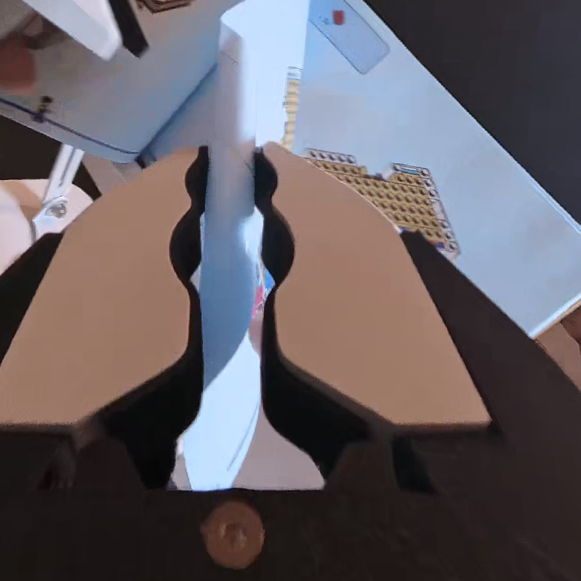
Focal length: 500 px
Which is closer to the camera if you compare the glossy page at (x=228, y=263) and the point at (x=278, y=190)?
That would be the point at (x=278, y=190).
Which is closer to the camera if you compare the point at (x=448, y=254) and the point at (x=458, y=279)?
That would be the point at (x=458, y=279).
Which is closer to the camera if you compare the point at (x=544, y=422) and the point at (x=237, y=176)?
That would be the point at (x=544, y=422).
